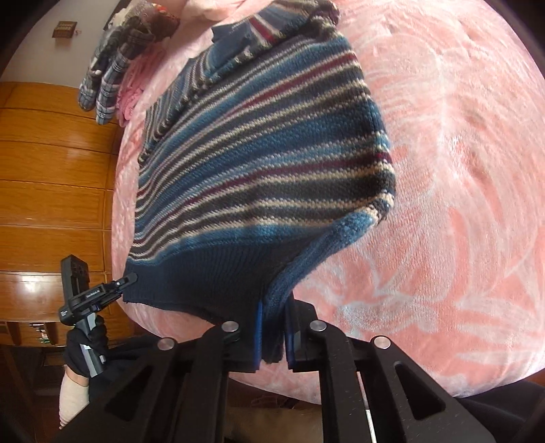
The surface at (400, 326) appears at a camera distance of 5 in.
Subtracting the depth of the surface at (379, 89) from that of the surface at (103, 224) gives 50 in.
From the lens, the surface at (272, 101) is about 8 in away.
The camera depth at the surface at (210, 204) is 10 in.
Looking through the camera, the surface at (189, 167) is about 11 in away.
The distance separating the surface at (189, 167) and the surface at (304, 398) is roughly 13 in.
From the lens, the surface at (304, 398) is about 6 in away.
